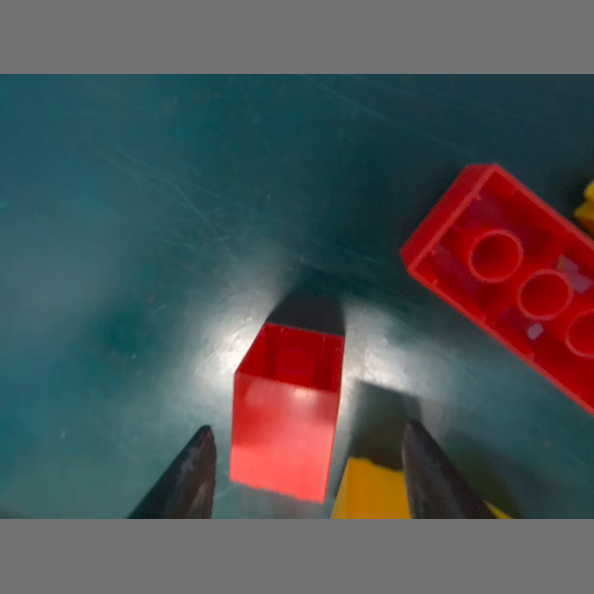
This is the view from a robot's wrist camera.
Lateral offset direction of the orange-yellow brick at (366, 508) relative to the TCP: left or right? Right
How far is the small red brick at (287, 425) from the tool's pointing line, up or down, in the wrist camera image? 5 mm up
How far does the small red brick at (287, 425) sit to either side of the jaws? 4 mm left
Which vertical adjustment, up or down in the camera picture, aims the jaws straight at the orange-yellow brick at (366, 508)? Down
